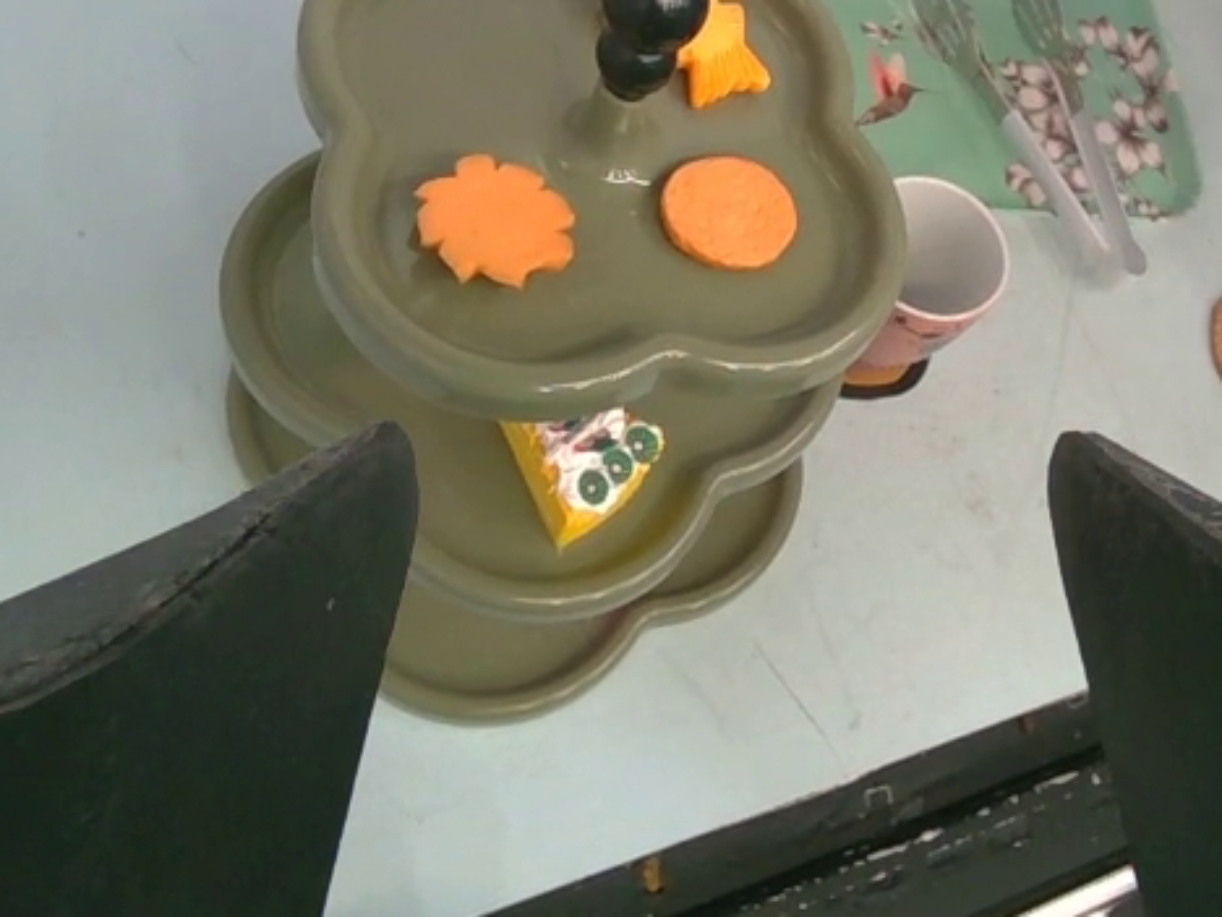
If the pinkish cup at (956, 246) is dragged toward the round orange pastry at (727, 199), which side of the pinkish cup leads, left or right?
left
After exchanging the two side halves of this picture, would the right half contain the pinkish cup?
no
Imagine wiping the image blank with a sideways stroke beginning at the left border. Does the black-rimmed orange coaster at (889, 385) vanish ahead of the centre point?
no
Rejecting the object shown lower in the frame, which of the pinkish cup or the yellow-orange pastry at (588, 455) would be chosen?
the pinkish cup
